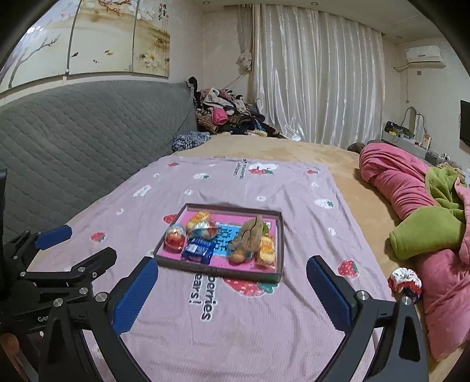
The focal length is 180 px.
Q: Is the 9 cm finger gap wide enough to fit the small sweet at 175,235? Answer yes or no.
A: Yes.
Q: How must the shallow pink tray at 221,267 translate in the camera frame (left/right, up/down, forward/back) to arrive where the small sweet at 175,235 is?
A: Left by 11.8 cm / up by 5.6 cm / forward by 6.2 cm.
